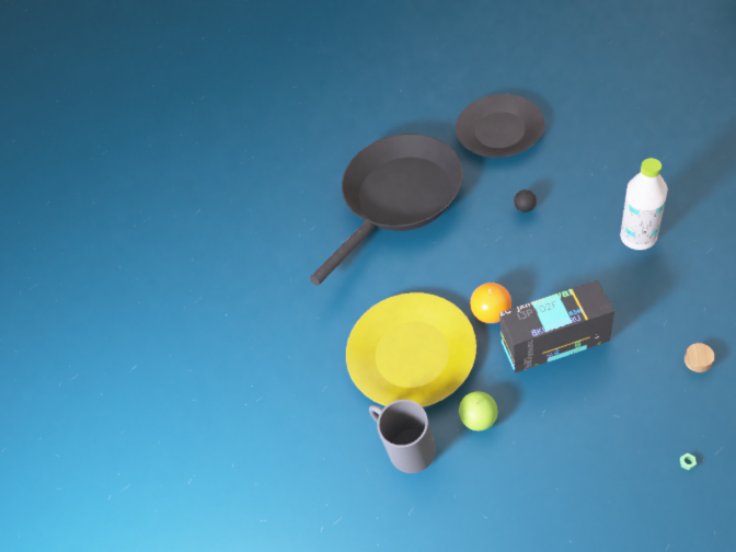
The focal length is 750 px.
How far apart are the ball at pixel column 525, row 200 and the plate at pixel column 499, row 125 in real space, point to point? Roughly is fine.
Answer:
24 centimeters
Please tell me the depth of the ball at pixel column 525, row 200 as seen from the camera. Roughly is fine.
Answer:
138 centimeters
I need to know if the cylinder at pixel column 699, row 357 is closer than 82 centimeters to the camera. (yes/no)
Answer:
No
